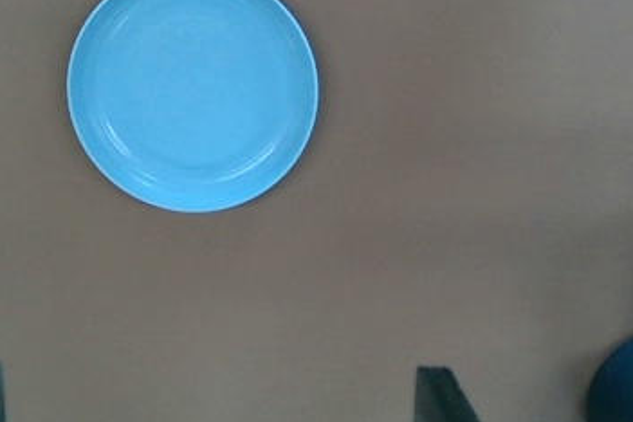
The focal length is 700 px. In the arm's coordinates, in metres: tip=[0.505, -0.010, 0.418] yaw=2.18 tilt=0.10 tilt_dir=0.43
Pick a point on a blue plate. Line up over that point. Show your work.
Blue plate: pixel (192, 82)
Spot straight below the gripper: (253, 92)
Error right in the image ≈ -0.050 m
Error up in the image ≈ 0.008 m
Image right, in the arm's axes = (cos(yaw), sin(yaw)) = (cos(2.18), sin(2.18)) = (-0.572, 0.820)
Image up, in the arm's axes = (-sin(yaw), cos(yaw)) = (-0.820, -0.572)
Move = error right × image right + error up × image up = -0.050 × (-0.572, 0.820) + 0.008 × (-0.820, -0.572) = (0.022, -0.046) m
Goal = tip + move = (0.505, -0.010) + (0.022, -0.046) = (0.527, -0.056) m
Distance to move = √(0.022² + (-0.046)²) = 0.051 m
Lined up to begin with (within 0.02 m)? 0.051 ≥ 0.02, so no
